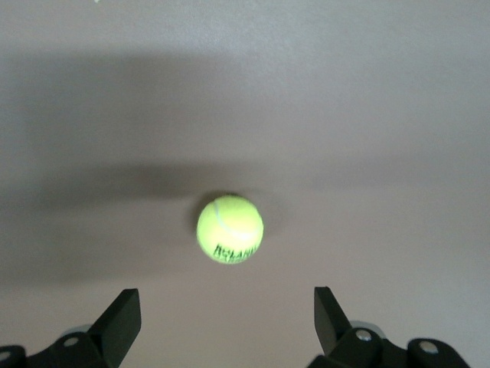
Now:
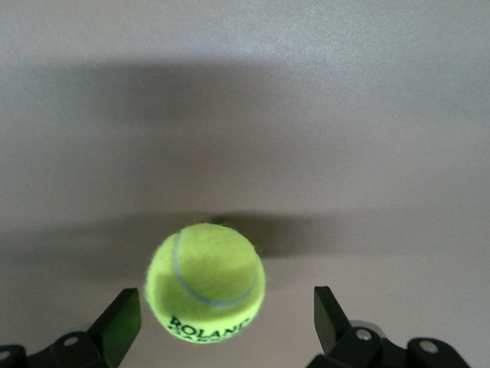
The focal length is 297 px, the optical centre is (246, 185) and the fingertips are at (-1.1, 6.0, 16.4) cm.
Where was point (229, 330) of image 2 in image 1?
[246, 252]
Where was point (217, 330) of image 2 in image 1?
[241, 251]
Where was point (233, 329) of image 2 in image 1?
[248, 252]
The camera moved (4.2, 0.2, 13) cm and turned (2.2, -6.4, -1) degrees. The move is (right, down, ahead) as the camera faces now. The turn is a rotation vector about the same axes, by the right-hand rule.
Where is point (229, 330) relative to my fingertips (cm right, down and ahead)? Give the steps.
Same point in image 1: (246, 252)
Lens distortion: small
Without the rotation = (246, 252) rotated by (-2.2, 6.4, 1) degrees = (278, 265)
Shift in y = 265 − 330 = -65 px
Pixels from centre = 265 − 185 = 80 px
Depth = (focal length × move down − pixels from centre × move ahead) ÷ shift = (297 × 0.2 − 80 × 13) ÷ (-65) = (59.4 − 1040) ÷ (-65) = -980.6 ÷ (-65) = 15.1 cm
Right of the camera = (x − centre x) × depth ÷ focal length = (229 − 246) × 15.1 ÷ 297 = -0.9 cm
Down from the camera = (y − centre y) × depth ÷ focal length = (330 − 185) × 15.1 ÷ 297 = 7.4 cm
From the fingertips = (right, down, depth) − fingertips = (-0.9, 7.4, 15.1) − (-1.1, 6.0, 16.4) = (0.2, 1.4, -1.3) cm
Between the fingers? maybe
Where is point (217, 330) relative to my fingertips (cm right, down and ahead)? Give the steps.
Same point in image 1: (241, 251)
Lens distortion: small
Without the rotation = (241, 251) rotated by (-2.2, 6.4, 1) degrees = (273, 264)
Shift in y = 264 − 330 = -66 px
Pixels from centre = 264 − 185 = 79 px
Depth = (focal length × move down − pixels from centre × move ahead) ÷ shift = (297 × 0.2 − 79 × 13) ÷ (-66) = (59.4 − 1027) ÷ (-66) = -967.6 ÷ (-66) = 14.7 cm
Right of the camera = (x − centre x) × depth ÷ focal length = (217 − 246) × 14.7 ÷ 297 = -1.4 cm
Down from the camera = (y − centre y) × depth ÷ focal length = (330 − 185) × 14.7 ÷ 297 = 7.2 cm
From the fingertips = (right, down, depth) − fingertips = (-1.4, 7.2, 14.7) − (-1.1, 6.0, 16.4) = (-0.3, 1.2, -1.7) cm
Between the fingers? maybe
